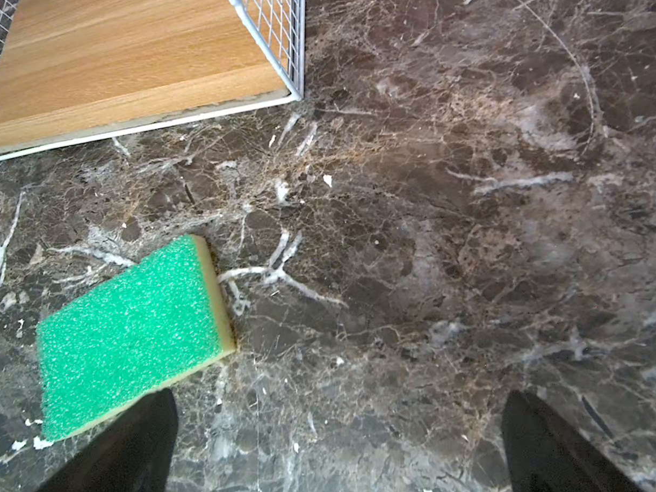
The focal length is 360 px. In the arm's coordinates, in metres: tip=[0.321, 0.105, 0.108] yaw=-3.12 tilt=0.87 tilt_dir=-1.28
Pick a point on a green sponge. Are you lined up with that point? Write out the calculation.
Green sponge: at (131, 331)
Going straight down, the gripper lands at: (389, 384)
Error right in the image ≈ -0.145 m
Error up in the image ≈ 0.026 m
Image right, in the arm's axes = (cos(yaw), sin(yaw)) = (cos(-3.12), sin(-3.12)) = (-1.000, -0.022)
Image up, in the arm's axes = (-sin(yaw), cos(yaw)) = (0.022, -1.000)
Move = error right * image right + error up * image up = -0.145 * (-1.000, -0.022) + 0.026 * (0.022, -1.000) = (0.146, -0.023) m
Goal = tip + move = (0.321, 0.105) + (0.146, -0.023) = (0.467, 0.082) m
Length of the move = sqrt(0.146^2 + (-0.023)^2) = 0.148 m
Lined up (within 0.02 m)? 0.148 >= 0.02, so no
